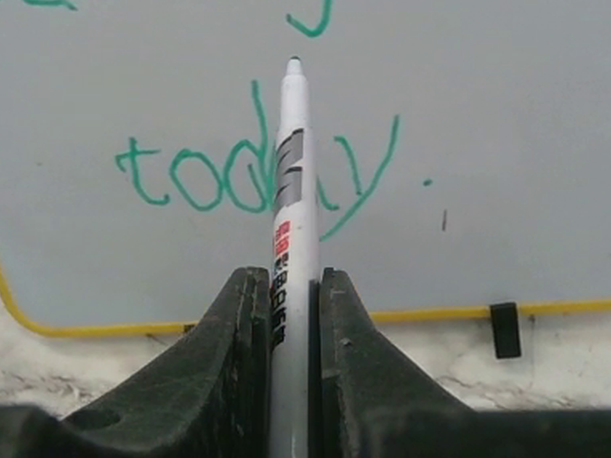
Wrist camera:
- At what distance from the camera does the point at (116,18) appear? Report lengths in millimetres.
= 304
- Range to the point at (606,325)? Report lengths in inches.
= 14.4
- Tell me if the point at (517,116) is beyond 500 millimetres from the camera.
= No
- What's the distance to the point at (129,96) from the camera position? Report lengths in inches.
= 12.7
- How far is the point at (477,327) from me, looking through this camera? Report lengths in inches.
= 14.9
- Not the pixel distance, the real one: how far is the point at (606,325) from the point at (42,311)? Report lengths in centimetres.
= 30.5
